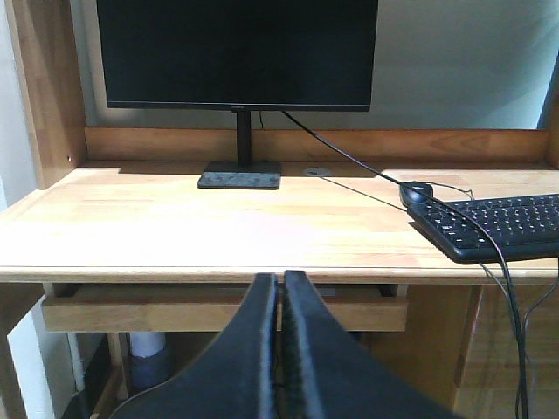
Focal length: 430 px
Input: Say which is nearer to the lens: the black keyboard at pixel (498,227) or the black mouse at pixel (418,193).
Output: black keyboard
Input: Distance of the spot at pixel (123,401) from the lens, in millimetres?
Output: 1314
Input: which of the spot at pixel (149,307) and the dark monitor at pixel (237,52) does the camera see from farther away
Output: dark monitor at pixel (237,52)
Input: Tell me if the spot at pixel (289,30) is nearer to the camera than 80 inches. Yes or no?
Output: yes
